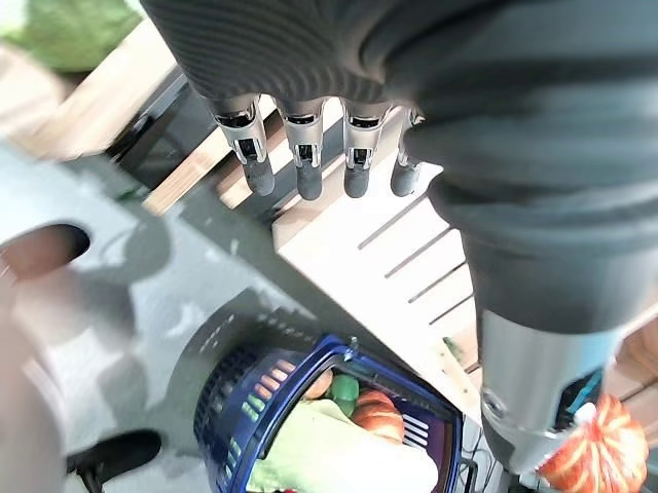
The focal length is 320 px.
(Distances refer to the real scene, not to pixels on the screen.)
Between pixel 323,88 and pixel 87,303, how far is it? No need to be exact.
69 centimetres

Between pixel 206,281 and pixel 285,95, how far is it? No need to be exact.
68 centimetres

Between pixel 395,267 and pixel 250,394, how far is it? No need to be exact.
29 centimetres

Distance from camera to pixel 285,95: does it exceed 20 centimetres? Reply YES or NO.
NO

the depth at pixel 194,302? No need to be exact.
69 centimetres

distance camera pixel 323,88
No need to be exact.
8 centimetres

